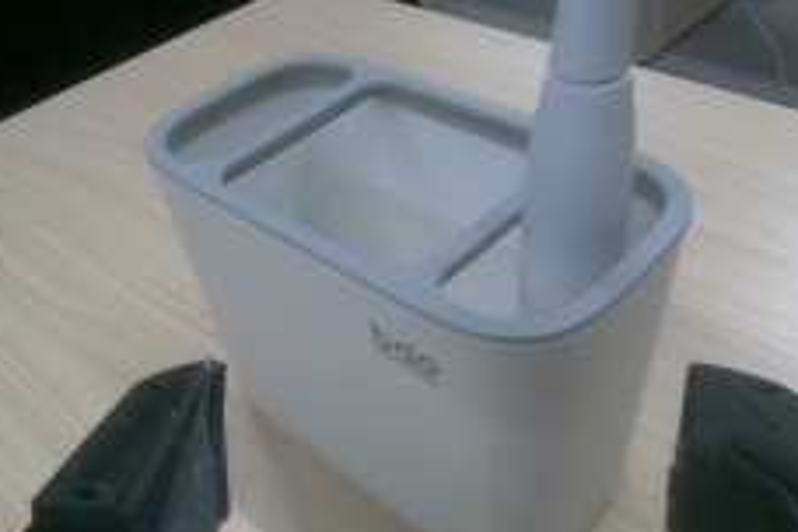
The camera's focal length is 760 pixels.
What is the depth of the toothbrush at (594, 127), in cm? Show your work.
Real span: about 1.9 cm
Endpoints: (533, 125), (631, 129)
Span in the image = sqrt((631 - 533)^2 + (129 - 125)^2) = 98 px
Distance from the camera = focal length * real span / span in the image = 760 * 1.9 / 98 = 14.7 cm
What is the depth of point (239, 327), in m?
0.250
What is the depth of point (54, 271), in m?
0.375
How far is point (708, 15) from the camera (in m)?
1.891
